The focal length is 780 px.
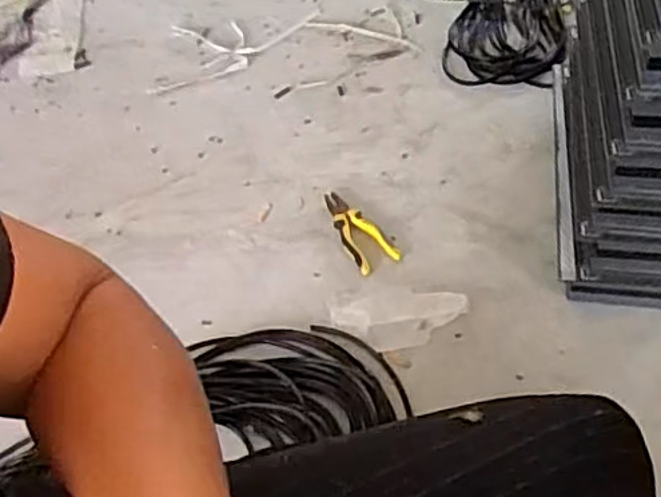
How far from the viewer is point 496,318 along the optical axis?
3.844 feet

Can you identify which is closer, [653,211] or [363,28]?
[653,211]

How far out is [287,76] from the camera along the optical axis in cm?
157.8

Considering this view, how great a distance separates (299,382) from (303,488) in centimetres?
63.5

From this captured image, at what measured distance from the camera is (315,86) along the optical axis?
1542 millimetres

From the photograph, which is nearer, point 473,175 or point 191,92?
point 473,175

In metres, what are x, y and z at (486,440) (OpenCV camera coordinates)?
(0.097, 0.119, 0.486)

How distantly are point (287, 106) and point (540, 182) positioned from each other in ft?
1.674

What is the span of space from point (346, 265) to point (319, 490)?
2.529 ft

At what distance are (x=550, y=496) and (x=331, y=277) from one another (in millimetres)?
775

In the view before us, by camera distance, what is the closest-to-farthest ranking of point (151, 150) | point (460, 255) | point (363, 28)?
1. point (460, 255)
2. point (151, 150)
3. point (363, 28)

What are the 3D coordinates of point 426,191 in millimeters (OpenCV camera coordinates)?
(169, -99, 1367)

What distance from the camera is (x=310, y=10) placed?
1.681 metres

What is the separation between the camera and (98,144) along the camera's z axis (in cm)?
146.2

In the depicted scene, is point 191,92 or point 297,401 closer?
point 297,401

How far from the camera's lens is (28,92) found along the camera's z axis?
1.550 meters

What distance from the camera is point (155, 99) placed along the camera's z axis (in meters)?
1.524

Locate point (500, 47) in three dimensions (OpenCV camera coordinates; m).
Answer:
(0.345, -0.409, 1.579)

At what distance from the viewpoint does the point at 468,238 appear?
1.303 metres

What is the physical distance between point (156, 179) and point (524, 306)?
67.6 cm

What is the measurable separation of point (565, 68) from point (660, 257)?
51.6 cm

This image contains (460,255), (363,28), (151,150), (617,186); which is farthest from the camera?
(363,28)

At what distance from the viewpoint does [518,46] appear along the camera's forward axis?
5.306 ft
